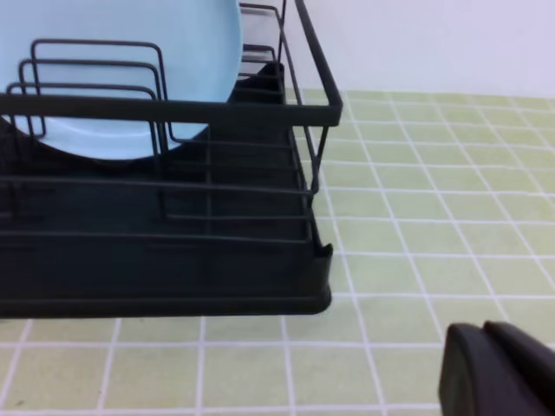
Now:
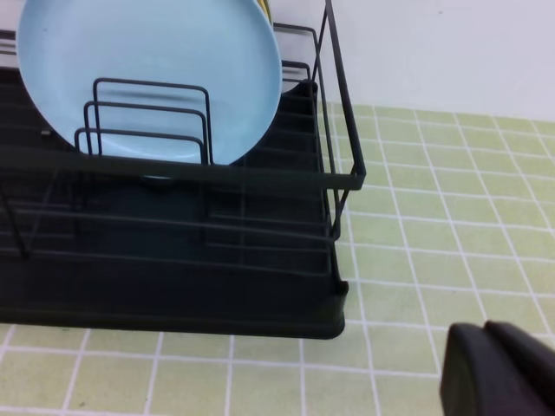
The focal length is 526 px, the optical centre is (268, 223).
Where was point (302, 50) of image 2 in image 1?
[265, 33]
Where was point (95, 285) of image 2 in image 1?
[38, 268]
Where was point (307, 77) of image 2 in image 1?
[272, 59]
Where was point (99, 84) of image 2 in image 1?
[38, 50]
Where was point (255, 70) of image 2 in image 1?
[212, 27]
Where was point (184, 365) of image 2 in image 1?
[146, 351]
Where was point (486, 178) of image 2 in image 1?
[470, 150]
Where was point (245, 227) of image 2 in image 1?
[213, 201]
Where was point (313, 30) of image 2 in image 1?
[275, 8]
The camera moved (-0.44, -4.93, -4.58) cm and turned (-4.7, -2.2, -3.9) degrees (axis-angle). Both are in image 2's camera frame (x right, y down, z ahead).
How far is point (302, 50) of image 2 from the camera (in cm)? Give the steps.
Same point in image 1: (265, 33)
Lens distortion: small
With the camera's turn undone = (265, 33) rotated by (4.7, 2.2, 3.9) degrees = (300, -17)
Shift in y = -17 − 50 = -67 px
Pixels from centre = -17 − 223 = -240 px
Depth = (focal length × move down − pixels from centre × move ahead) / shift = (526 × (-4.93) − (-240) × (-4.58)) / (-67) = (-2593.18 − 1099.2) / (-67) = -3692.38 / (-67) = 55.1 cm
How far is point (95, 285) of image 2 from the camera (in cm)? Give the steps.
Same point in image 1: (38, 268)
Lens distortion: small
With the camera's turn undone = (38, 268) rotated by (4.7, 2.2, 3.9) degrees = (61, 210)
Shift in y = 210 − 285 = -75 px
Pixels from centre = 210 − 223 = -13 px
Depth = (focal length × move down − pixels from centre × move ahead) / shift = (526 × (-4.93) − (-13) × (-4.58)) / (-75) = (-2593.18 − 59.54) / (-75) = -2652.72 / (-75) = 35.4 cm
